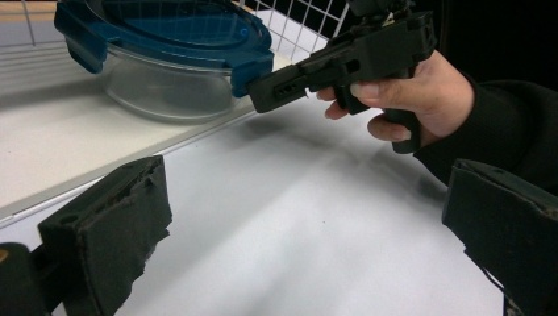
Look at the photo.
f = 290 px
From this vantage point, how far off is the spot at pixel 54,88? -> 220 millimeters, roughly.
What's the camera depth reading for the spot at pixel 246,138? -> Maybe 271 millimeters.
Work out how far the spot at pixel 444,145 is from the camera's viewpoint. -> I'd say 238 millimeters.
